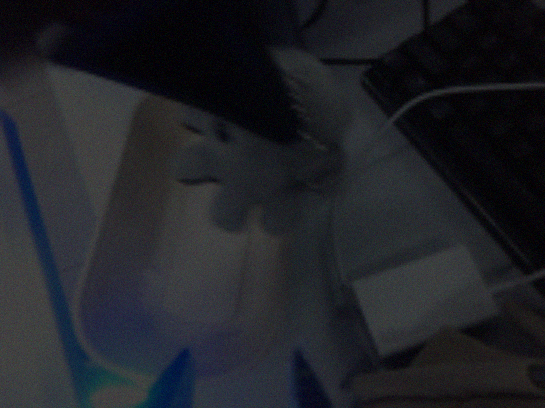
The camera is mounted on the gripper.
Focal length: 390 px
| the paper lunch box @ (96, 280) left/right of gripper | Left |
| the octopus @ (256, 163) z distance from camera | 15 cm |
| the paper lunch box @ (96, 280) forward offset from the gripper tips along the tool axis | 10 cm |
